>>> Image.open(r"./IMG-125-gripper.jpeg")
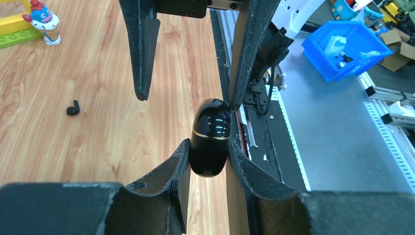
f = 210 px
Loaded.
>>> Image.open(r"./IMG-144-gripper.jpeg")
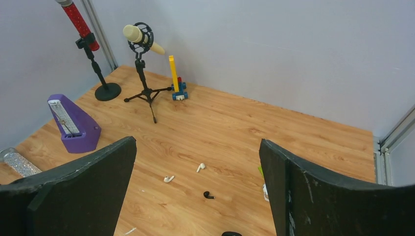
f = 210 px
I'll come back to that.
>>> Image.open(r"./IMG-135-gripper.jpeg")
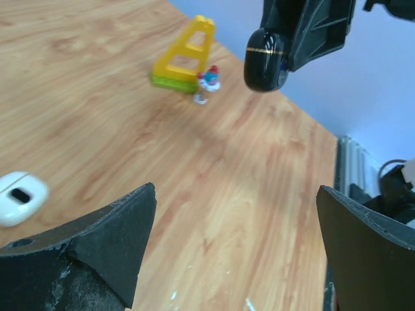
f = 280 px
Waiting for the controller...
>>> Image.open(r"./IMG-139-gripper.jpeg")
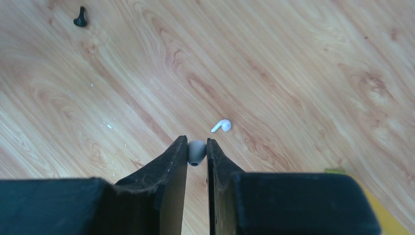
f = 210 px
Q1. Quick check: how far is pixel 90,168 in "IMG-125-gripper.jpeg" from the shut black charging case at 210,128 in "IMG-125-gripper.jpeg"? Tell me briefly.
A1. Estimated: 27.8 cm.

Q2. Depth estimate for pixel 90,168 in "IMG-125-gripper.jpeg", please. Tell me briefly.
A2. Somewhere near 31.3 cm.

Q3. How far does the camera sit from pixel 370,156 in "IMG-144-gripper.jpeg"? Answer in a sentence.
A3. Pixel 370,156 in "IMG-144-gripper.jpeg" sits about 63.5 cm away.

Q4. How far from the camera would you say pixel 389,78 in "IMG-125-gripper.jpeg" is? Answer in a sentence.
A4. Its depth is about 287.0 cm.

